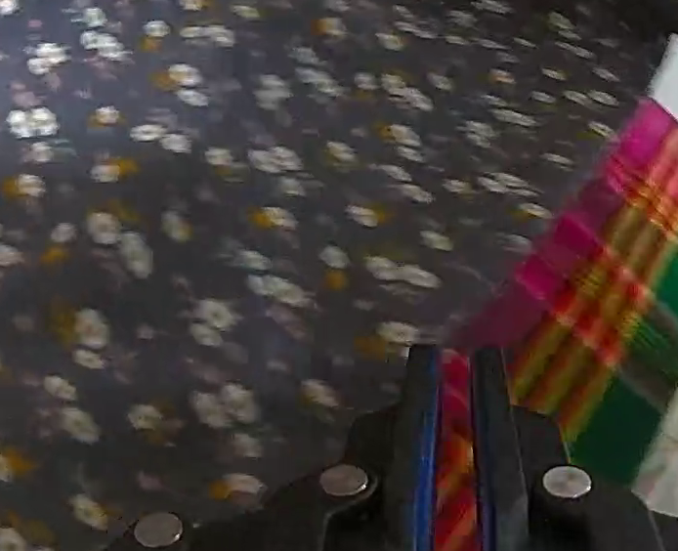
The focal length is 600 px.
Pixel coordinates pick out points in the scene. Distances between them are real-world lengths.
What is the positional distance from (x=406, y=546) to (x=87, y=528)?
7.2 cm

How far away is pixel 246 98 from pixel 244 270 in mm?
60

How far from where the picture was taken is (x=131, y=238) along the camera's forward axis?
0.144 m

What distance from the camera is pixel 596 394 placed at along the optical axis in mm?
169

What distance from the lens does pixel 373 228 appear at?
0.552 ft

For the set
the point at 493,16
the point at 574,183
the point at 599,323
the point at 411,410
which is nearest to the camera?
the point at 411,410

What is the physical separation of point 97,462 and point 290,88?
0.415ft

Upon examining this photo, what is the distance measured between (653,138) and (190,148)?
21.8 centimetres

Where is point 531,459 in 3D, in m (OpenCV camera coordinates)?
(0.028, 0.029, 0.085)

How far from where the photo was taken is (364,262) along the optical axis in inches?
6.38

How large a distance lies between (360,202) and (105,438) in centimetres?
9.6

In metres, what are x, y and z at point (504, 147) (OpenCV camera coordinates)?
(0.059, -0.046, 0.206)

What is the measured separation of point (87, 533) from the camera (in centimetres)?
10.7

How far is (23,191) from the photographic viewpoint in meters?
0.140

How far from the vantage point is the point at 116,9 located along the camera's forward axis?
17.0cm

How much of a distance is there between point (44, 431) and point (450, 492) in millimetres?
95

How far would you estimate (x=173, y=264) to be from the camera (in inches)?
5.69

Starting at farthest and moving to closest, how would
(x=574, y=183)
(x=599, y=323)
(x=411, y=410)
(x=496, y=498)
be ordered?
(x=574, y=183) > (x=599, y=323) > (x=411, y=410) > (x=496, y=498)

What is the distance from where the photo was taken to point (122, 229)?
14.4 cm

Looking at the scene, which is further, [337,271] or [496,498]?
[337,271]

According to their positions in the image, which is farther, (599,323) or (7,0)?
(599,323)

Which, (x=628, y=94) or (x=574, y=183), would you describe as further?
(x=628, y=94)

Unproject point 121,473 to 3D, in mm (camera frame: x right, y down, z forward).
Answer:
(-47, 42, 116)
